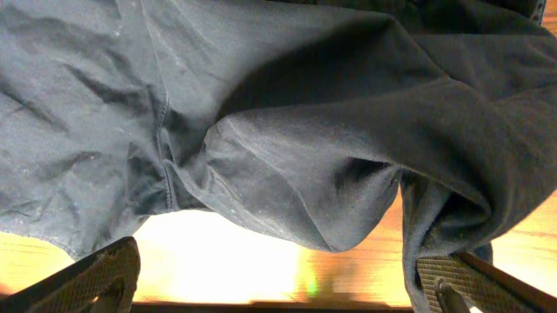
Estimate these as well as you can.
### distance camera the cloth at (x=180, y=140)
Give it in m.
I'd estimate 0.232 m.

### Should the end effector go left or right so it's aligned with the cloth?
Left, I think.

